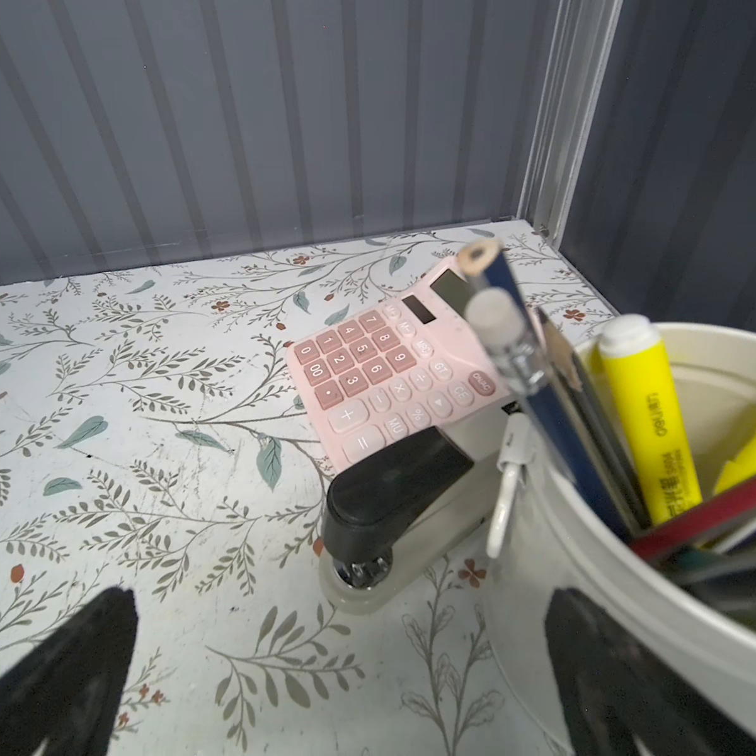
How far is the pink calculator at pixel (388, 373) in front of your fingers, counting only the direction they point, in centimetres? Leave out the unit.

17.4

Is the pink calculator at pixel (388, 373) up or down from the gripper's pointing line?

down

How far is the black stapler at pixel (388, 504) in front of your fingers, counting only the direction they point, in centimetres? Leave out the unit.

6.4

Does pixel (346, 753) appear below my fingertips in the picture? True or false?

true

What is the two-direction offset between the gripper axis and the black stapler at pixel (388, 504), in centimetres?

2.0 right; 3.1 down

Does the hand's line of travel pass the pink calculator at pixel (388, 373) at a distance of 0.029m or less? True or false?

false

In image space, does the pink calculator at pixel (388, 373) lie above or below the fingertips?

above

